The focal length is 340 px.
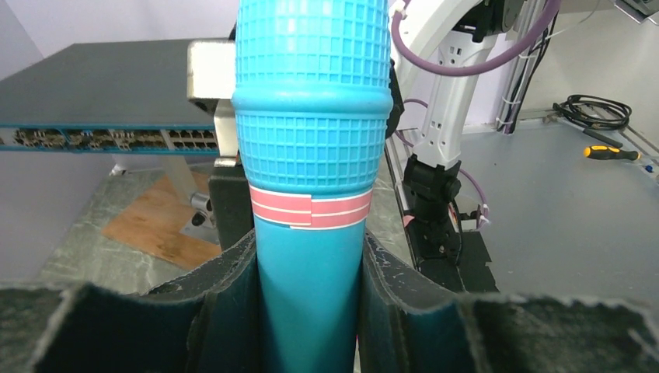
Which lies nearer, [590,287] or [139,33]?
[590,287]

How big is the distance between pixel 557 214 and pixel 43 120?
0.815 metres

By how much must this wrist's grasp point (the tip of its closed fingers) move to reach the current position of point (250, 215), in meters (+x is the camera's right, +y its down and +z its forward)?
(-0.035, -0.003, 0.026)

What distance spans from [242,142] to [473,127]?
0.843 metres

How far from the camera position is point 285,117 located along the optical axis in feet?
0.258

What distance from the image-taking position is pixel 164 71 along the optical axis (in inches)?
19.11

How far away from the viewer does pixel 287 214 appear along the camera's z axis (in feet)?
0.289

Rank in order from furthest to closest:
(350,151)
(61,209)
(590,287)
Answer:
(61,209)
(590,287)
(350,151)

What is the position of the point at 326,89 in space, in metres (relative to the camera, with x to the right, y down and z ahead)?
(-0.001, -0.022, 0.075)

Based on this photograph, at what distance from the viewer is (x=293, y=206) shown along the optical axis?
87mm

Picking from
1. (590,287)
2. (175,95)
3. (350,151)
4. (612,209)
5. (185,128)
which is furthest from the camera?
(612,209)

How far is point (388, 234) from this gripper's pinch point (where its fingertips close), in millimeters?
497

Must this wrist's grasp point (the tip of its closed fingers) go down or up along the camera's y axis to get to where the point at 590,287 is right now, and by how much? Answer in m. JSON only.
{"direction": "down", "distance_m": 0.136}

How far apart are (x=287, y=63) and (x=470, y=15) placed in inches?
16.01

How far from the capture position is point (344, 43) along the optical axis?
7.6 cm

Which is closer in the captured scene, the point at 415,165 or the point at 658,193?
the point at 415,165

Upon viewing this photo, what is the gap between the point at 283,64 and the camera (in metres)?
0.076

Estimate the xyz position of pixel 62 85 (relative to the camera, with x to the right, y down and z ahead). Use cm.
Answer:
(-38.6, -15.0, 48.1)

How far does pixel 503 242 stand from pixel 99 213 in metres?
0.839

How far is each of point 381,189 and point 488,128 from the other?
33.4 centimetres

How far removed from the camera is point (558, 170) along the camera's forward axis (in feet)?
2.316

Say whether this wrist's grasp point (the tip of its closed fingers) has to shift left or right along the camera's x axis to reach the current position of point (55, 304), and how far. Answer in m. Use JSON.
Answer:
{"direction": "left", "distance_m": 0.022}

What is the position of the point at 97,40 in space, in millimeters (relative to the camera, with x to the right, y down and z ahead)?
(-474, -303, 679)

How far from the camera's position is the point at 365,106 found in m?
0.080

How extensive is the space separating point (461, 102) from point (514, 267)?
0.290 metres

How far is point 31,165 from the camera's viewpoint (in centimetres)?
64.7

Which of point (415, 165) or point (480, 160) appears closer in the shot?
point (415, 165)
